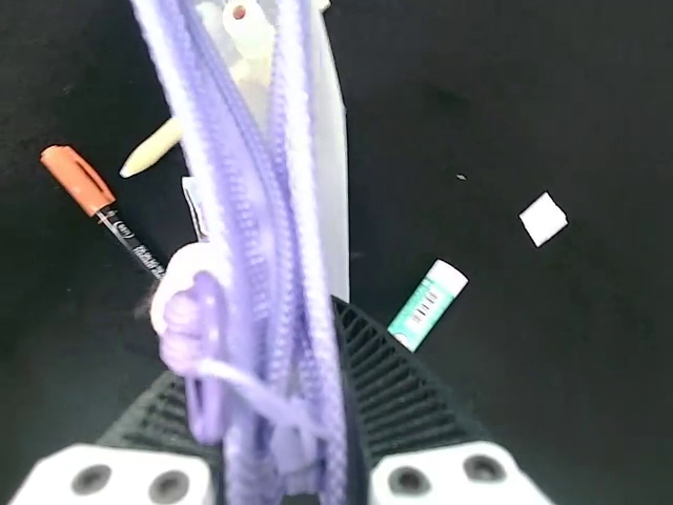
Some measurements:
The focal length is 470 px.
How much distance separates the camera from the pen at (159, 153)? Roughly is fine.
About 26 cm from the camera.
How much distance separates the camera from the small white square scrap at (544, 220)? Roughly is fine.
About 29 cm from the camera.
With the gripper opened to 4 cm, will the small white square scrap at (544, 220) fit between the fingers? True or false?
true
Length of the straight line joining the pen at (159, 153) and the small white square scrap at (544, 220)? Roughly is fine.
About 23 cm, straight-line.
